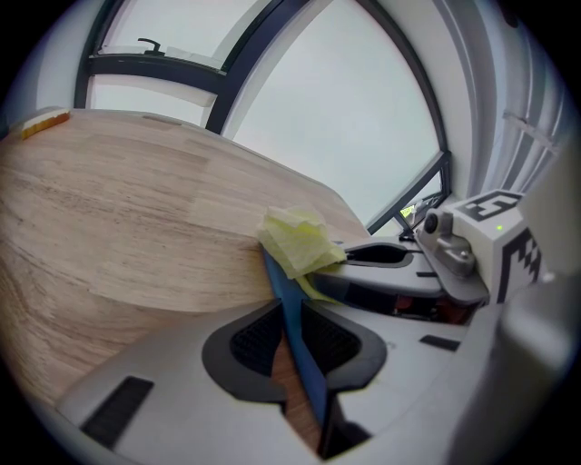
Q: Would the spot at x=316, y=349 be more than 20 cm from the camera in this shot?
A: no
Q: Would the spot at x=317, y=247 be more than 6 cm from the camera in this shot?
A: yes
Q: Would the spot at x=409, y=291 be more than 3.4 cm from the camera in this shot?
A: yes
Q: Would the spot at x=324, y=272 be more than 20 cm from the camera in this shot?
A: no
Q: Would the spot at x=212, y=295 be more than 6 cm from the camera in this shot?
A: yes
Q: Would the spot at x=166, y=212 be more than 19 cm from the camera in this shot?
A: no
